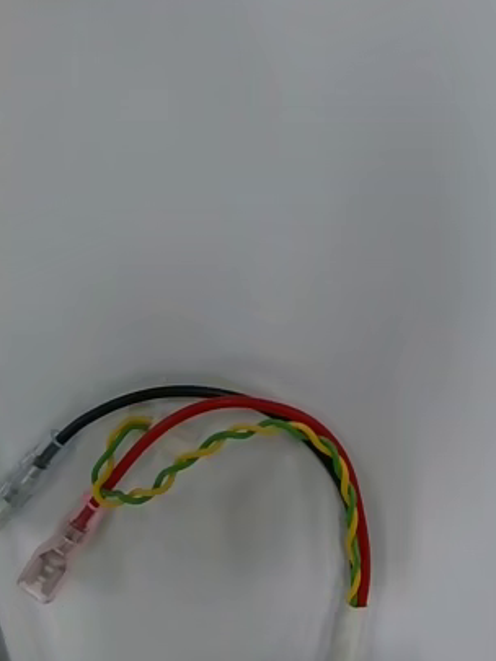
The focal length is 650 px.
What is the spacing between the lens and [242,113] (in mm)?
101

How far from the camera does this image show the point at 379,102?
9.9cm

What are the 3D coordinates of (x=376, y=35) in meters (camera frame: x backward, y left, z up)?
(-0.097, -0.019, 0.043)

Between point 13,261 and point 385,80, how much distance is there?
65 mm

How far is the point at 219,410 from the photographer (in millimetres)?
111

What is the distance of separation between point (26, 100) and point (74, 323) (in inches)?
1.37

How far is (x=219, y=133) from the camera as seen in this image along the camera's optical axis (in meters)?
0.10

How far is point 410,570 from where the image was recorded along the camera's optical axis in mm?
116

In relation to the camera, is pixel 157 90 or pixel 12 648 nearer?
pixel 157 90

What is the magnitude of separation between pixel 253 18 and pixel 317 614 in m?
0.10

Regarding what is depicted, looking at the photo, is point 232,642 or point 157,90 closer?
point 157,90

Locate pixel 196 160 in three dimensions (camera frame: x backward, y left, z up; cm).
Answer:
(-10.4, 0.8, 2.6)

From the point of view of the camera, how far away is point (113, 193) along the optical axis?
106mm

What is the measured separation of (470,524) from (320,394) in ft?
0.12

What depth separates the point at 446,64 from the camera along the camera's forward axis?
9.7 cm

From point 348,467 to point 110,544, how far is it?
1.88 inches

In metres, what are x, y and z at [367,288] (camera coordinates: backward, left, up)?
(-0.106, -0.020, 0.007)

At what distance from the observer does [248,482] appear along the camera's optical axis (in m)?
0.12

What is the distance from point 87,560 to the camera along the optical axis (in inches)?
4.75
